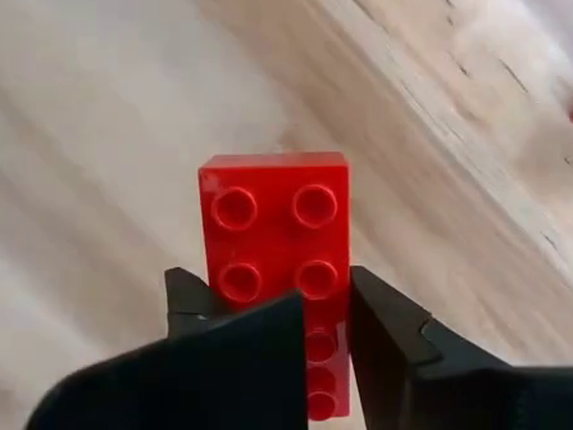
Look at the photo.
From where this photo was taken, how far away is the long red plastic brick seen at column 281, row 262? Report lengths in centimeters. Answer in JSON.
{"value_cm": 9.5}

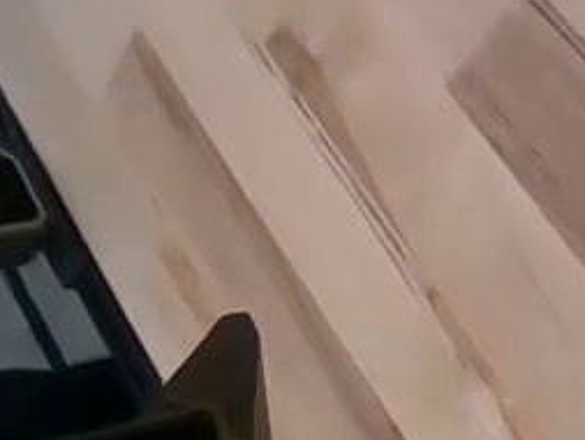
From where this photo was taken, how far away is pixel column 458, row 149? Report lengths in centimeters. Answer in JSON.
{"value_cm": 21.6}

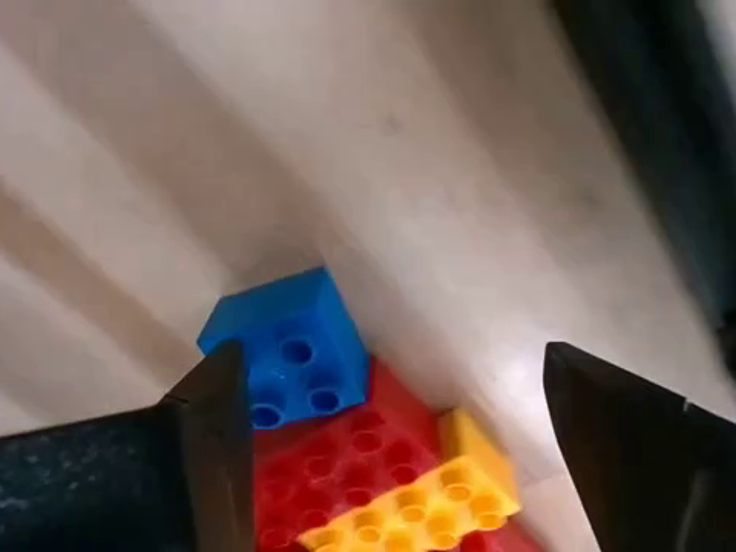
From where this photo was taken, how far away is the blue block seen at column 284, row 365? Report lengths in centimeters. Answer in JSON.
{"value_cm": 11.6}

